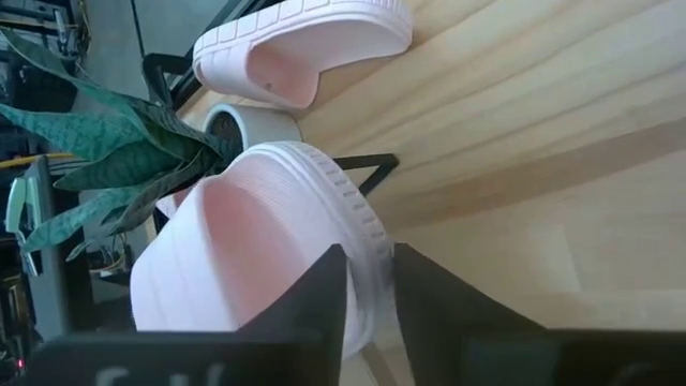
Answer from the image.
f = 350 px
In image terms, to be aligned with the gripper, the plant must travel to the right.
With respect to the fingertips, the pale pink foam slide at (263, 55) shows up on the left side of the frame.
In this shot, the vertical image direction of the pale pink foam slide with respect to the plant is up.
